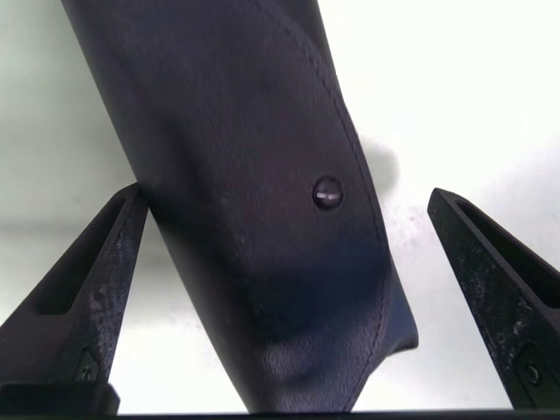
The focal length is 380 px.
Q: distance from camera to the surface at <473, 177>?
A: About 15.4 centimetres.
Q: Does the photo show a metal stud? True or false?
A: true
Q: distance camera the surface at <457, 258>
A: Close to 11.0 centimetres.
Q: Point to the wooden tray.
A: This photo doesn't show any wooden tray.
